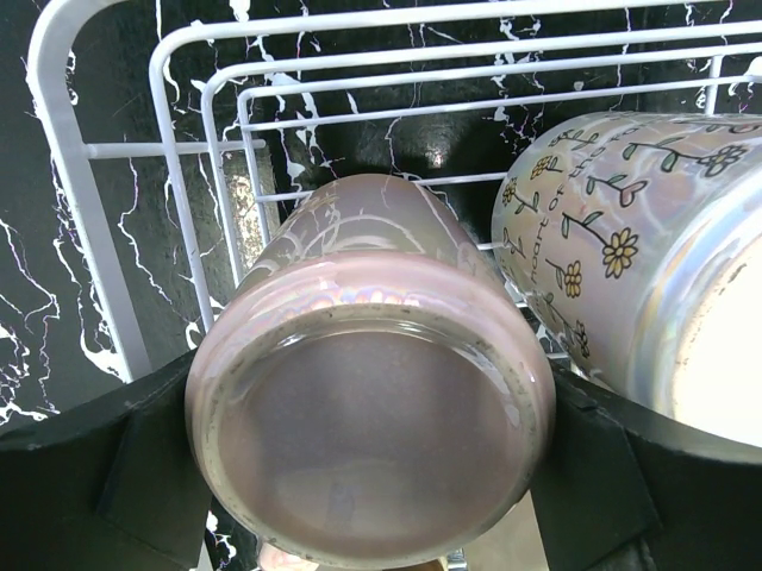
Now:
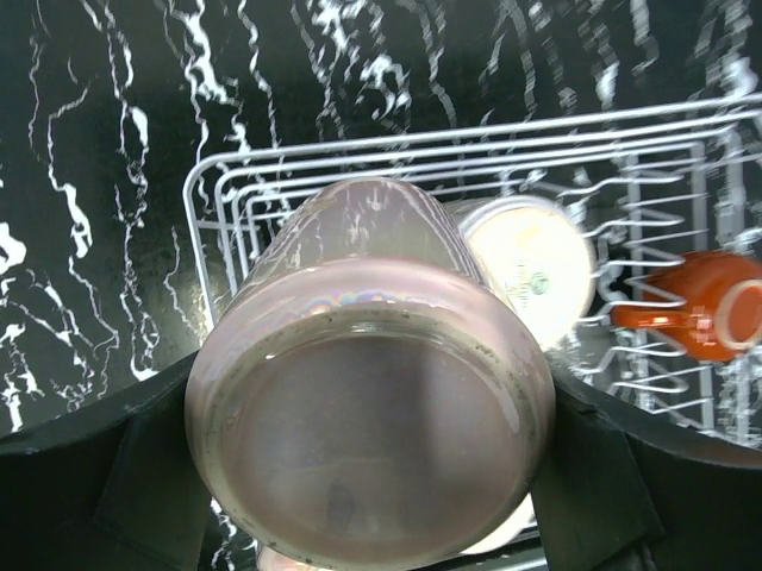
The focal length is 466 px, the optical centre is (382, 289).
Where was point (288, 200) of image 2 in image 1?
[315, 95]
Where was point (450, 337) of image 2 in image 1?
moved
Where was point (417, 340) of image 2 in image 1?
moved
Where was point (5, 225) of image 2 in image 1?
out of view
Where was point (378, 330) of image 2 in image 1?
moved
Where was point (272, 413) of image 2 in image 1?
moved
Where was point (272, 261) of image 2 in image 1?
moved
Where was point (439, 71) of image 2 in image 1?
out of view
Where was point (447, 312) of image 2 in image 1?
moved
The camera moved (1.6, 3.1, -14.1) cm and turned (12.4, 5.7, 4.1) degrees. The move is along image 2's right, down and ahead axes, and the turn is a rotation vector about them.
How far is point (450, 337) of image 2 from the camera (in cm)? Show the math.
Match in image 1: it moved, so can't triangulate
Depth: about 8.9 cm
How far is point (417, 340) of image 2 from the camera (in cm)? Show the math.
Match in image 1: it moved, so can't triangulate
Depth: about 9.0 cm
